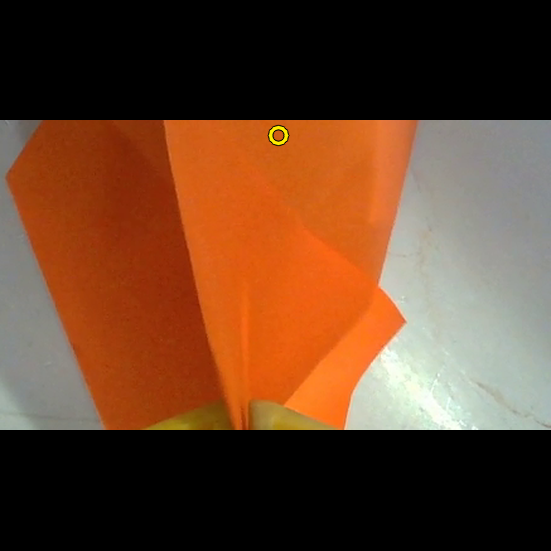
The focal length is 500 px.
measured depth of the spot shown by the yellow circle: 5.6 inches
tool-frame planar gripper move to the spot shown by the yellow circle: right: 0.4 inches; up: 1.5 inches
